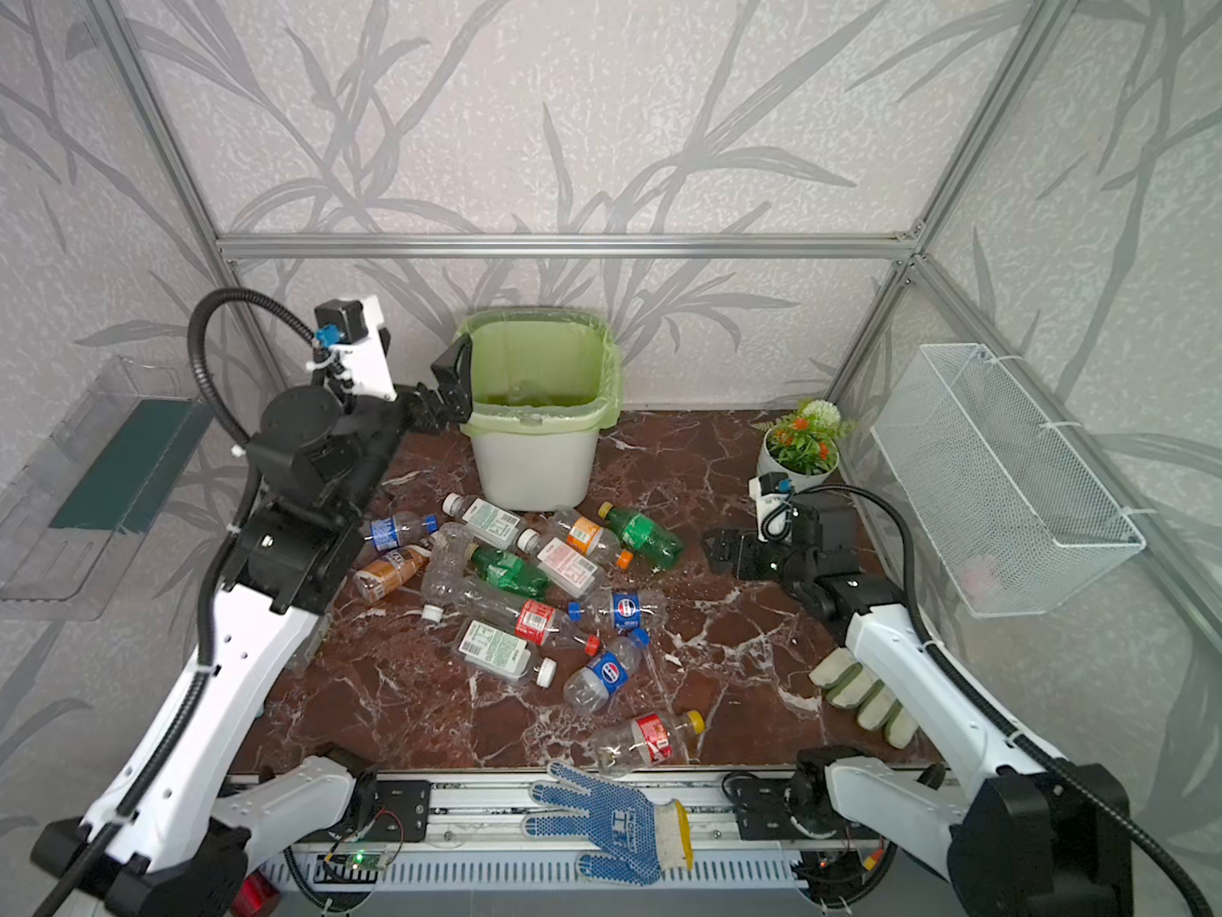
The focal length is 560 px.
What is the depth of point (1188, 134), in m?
0.595
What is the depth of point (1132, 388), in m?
0.649
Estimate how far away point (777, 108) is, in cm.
83.4
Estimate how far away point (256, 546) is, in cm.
43.8
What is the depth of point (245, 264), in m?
1.009
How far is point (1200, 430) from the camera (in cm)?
58.2
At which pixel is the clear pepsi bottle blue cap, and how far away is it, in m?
(605, 676), 0.819 m
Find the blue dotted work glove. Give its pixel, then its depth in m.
(648, 837), 0.725 m
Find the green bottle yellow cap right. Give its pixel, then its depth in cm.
(660, 548), 96.1 cm
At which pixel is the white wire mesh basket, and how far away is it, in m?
(1018, 511), 0.644 m
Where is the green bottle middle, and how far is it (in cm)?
(508, 571), 94.7 cm
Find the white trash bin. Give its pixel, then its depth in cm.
(516, 471), 99.3 cm
